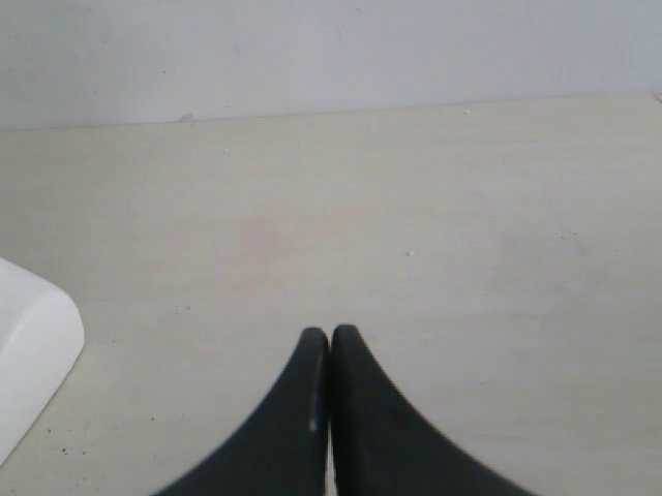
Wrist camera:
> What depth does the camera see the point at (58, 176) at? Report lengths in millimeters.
about 589 millimeters
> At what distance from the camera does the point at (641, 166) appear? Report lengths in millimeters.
about 504 millimeters
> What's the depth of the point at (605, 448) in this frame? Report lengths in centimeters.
about 27.1 centimeters
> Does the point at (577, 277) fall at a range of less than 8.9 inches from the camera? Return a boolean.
false
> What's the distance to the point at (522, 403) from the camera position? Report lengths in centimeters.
about 29.7 centimeters
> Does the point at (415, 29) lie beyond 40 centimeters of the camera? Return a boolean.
true
